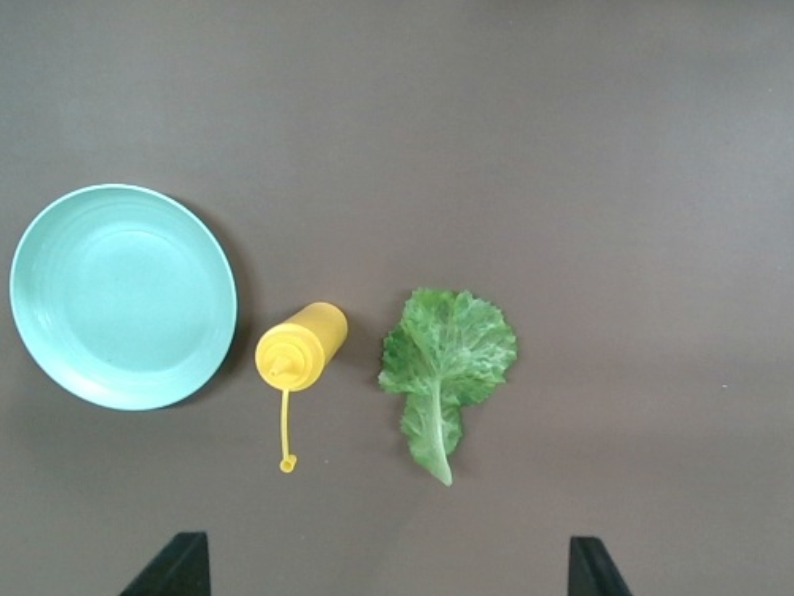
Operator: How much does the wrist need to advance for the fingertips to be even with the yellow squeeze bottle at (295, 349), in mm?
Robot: 255 mm
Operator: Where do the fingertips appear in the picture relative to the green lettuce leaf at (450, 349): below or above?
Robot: below
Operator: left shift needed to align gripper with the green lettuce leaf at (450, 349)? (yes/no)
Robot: no
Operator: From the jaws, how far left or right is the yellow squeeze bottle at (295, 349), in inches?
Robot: left: 3 in
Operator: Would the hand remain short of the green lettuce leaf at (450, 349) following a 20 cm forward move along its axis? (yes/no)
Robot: yes
